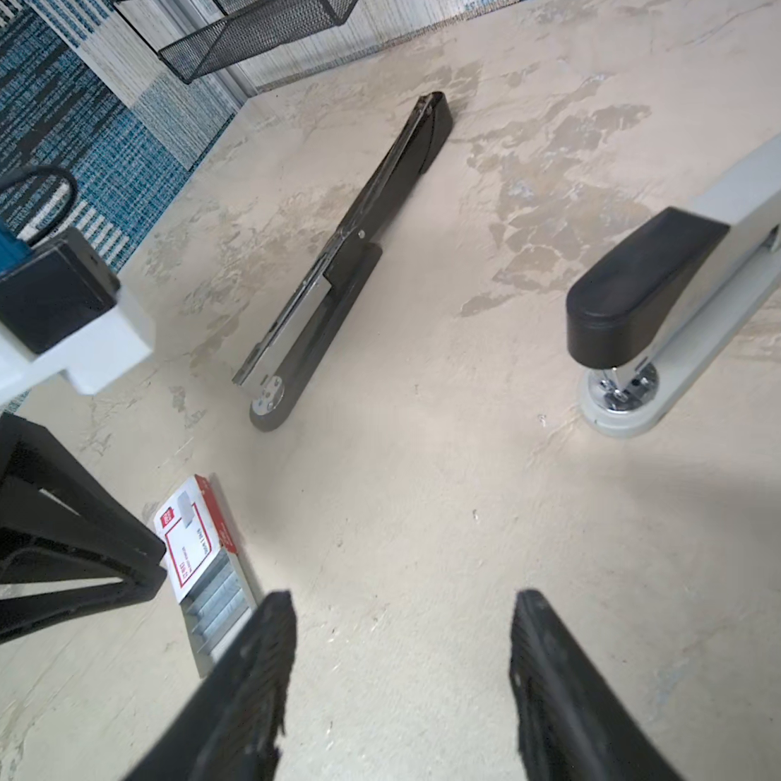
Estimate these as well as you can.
Which way along the image's horizontal axis does the black cap near x=708, y=256 need to go to meet the black stapler? Reply with left or right.

left

To get the black stapler over to the black cap near x=708, y=256, would it have to move closer to the camera or farther from the camera?

closer

To narrow the gap to the black cap near x=708, y=256, which vertical direction should the gripper move in the picture?

up

